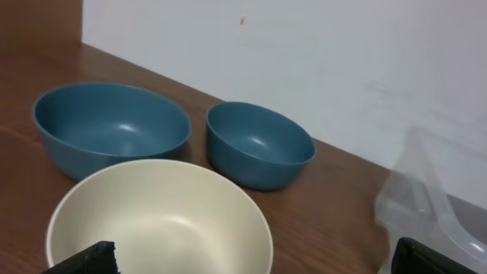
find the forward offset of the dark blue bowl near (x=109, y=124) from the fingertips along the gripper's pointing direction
31.4 cm
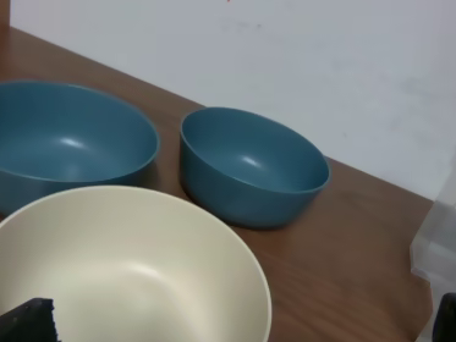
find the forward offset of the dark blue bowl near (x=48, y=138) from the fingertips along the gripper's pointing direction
31.5 cm
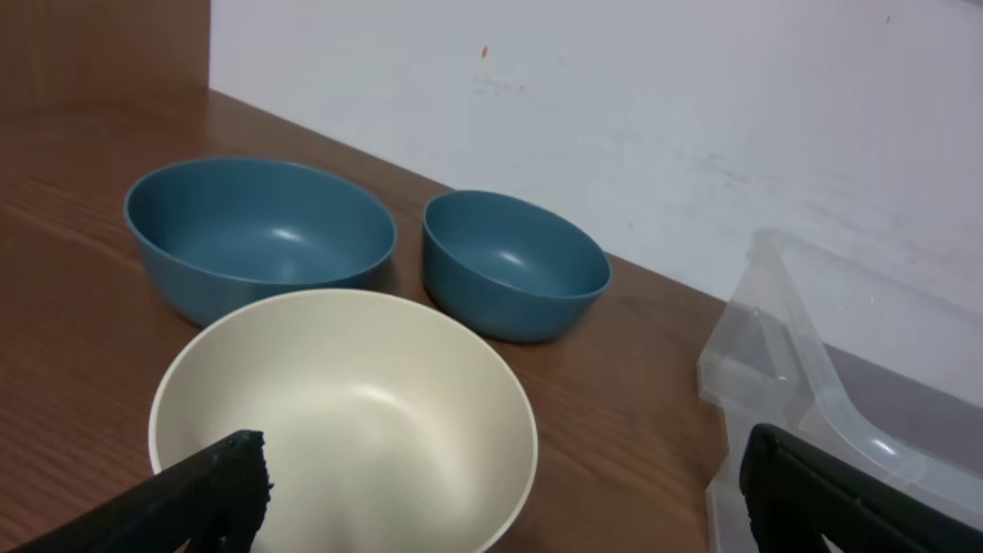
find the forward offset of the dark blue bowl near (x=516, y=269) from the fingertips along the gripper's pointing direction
37.5 cm
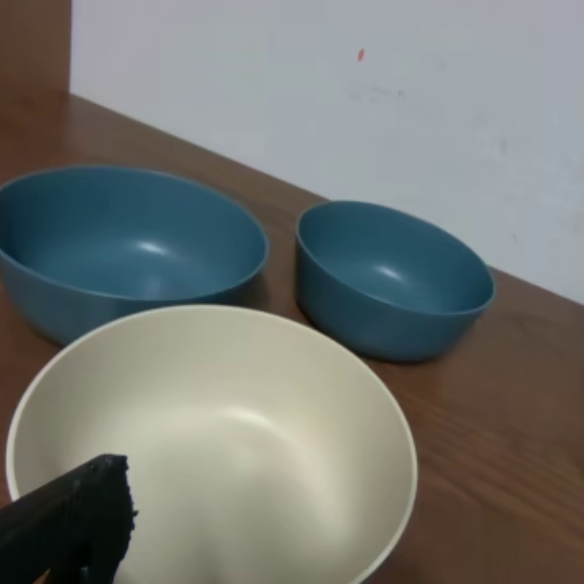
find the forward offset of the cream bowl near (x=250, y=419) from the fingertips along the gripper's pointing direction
16.7 cm
